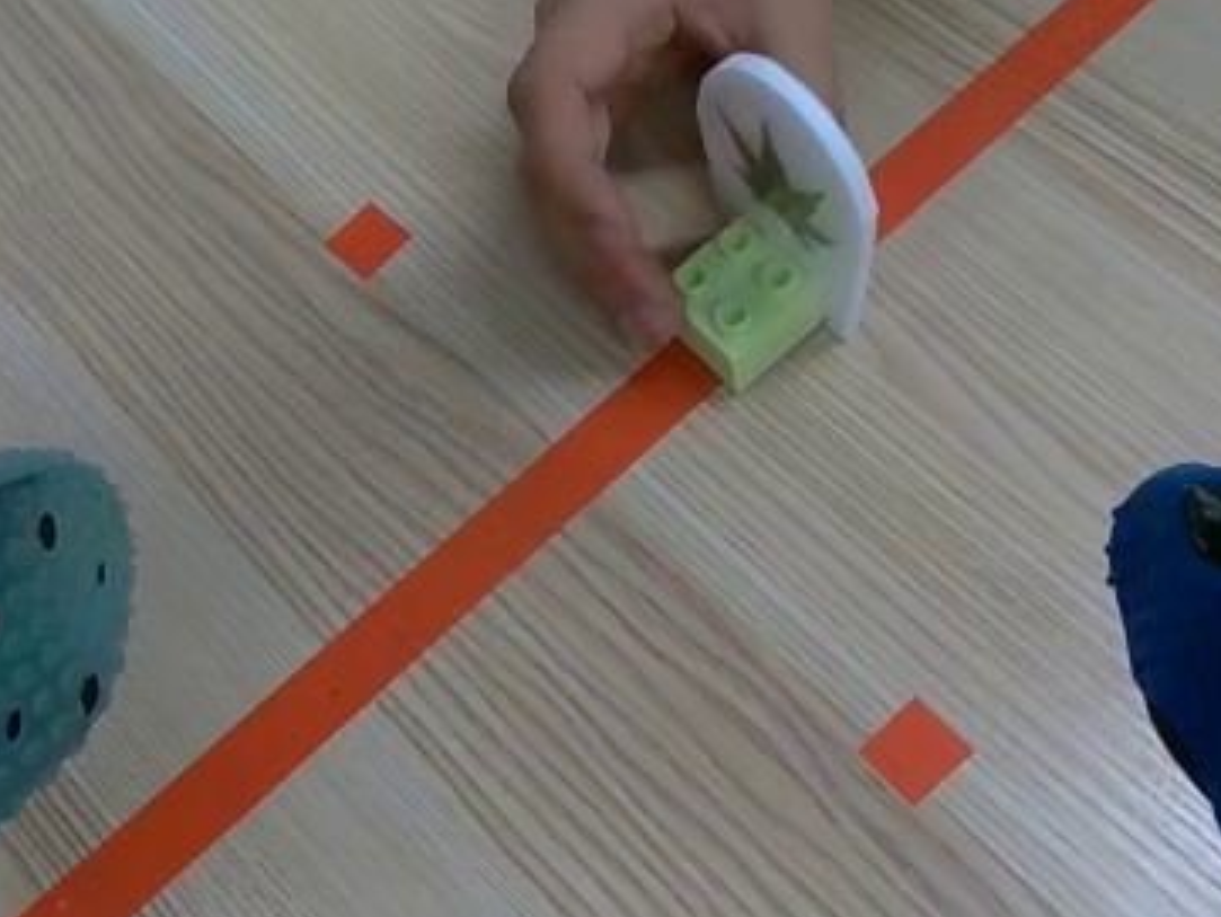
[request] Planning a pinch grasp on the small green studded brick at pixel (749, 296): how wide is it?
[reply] 37 millimetres
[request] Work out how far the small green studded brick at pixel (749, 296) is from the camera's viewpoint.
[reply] 352 millimetres
